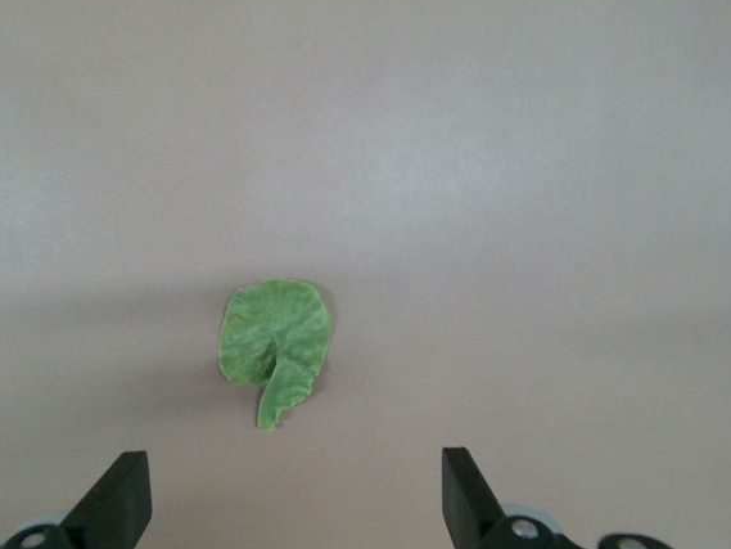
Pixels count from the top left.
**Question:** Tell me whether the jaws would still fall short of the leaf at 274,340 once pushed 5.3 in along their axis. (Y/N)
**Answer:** Y.

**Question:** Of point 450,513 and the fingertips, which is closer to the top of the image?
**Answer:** The fingertips are nearer the top of the image than point 450,513.

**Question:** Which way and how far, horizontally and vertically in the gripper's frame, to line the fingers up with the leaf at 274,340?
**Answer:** Go 1.6 in to the left and 1.5 in down.

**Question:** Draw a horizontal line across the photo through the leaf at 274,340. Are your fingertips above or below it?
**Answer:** The fingertips appear below the leaf at 274,340 in the photo.

